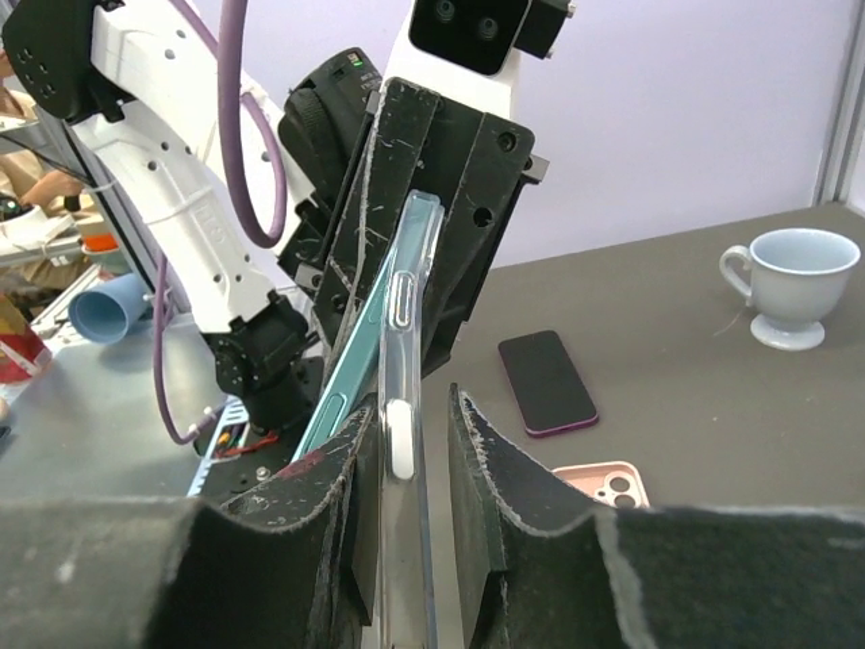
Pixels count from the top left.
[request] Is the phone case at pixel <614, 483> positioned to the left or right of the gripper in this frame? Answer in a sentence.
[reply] That's right.
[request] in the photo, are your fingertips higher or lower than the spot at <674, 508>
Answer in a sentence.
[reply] In the photo, the fingertips appear higher than the spot at <674, 508>.
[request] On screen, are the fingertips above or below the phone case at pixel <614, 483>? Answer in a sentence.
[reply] The fingertips appear above the phone case at pixel <614, 483> in the photo.
